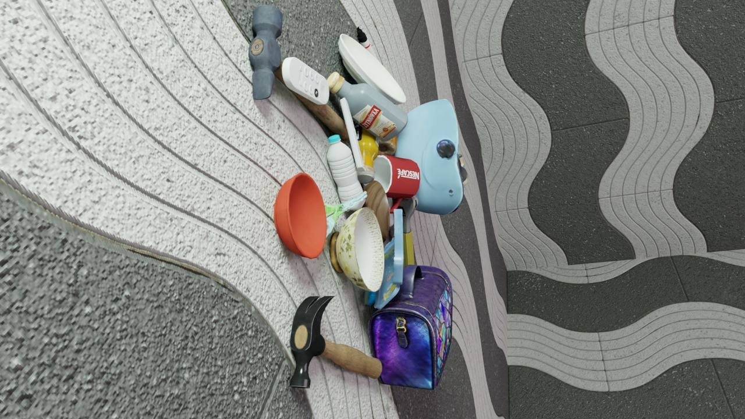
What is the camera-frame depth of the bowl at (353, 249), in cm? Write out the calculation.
Edge pixels: (366, 207), (366, 290)
Actual size across the view ≈ 14.1 cm
Size in pixels = 290 - 207 = 83 px
Focal length ≈ 530 px
Depth = focal length · actual size / size in pixels = 530 · 14.1 / 83 = 90.0 cm
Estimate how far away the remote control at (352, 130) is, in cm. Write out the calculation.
Edge pixels: (343, 98), (361, 171)
Actual size across the view ≈ 13.2 cm
Size in pixels = √((361 - 343)² + (171 - 98)²) = 75 px
Depth = focal length · actual size / size in pixels = 530 · 13.2 / 75 = 93.3 cm
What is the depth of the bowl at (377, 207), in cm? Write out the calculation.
Edge pixels: (366, 184), (388, 239)
Actual size across the view ≈ 11.0 cm
Size in pixels = √((388 - 366)² + (239 - 184)²) = 59 px
Depth = focal length · actual size / size in pixels = 530 · 11.0 / 59 = 98.8 cm
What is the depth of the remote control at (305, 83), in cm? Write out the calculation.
Edge pixels: (281, 65), (329, 98)
Actual size across the view ≈ 8.5 cm
Size in pixels = √((329 - 281)² + (98 - 65)²) = 58 px
Depth = focal length · actual size / size in pixels = 530 · 8.5 / 58 = 77.7 cm
